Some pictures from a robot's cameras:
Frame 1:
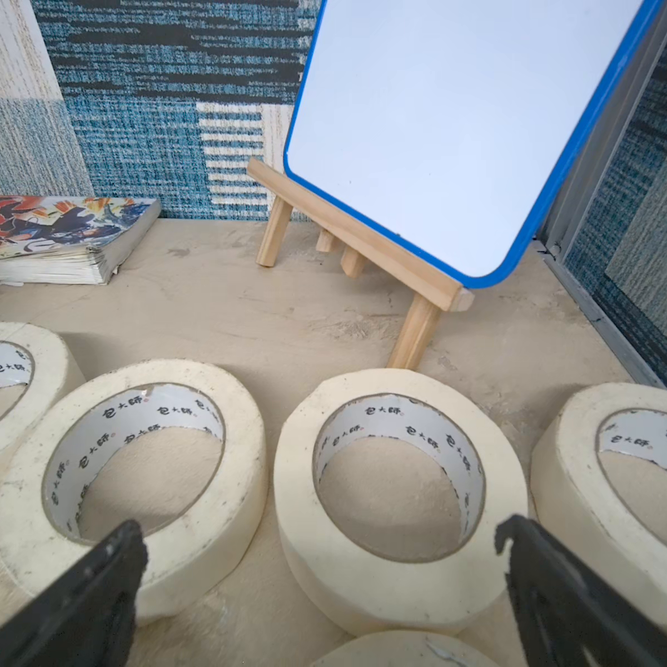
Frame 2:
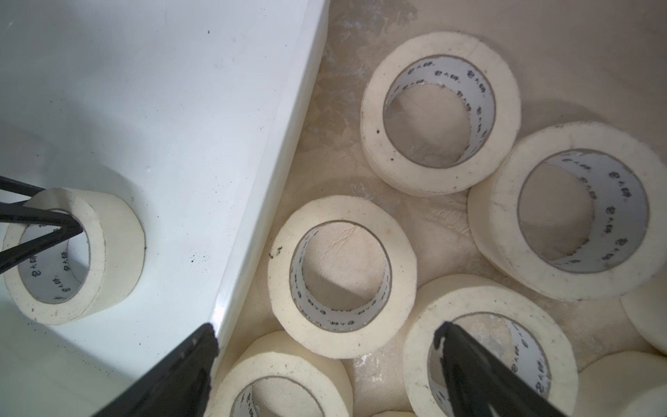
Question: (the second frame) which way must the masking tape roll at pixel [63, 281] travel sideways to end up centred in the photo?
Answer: right

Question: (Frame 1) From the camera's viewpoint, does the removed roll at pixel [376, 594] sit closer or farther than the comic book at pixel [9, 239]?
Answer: closer

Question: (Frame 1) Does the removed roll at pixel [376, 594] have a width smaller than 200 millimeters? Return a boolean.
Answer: true

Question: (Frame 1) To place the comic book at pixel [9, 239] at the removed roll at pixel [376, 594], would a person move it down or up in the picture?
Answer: down

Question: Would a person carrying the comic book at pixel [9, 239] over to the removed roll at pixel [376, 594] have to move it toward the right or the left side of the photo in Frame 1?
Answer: right

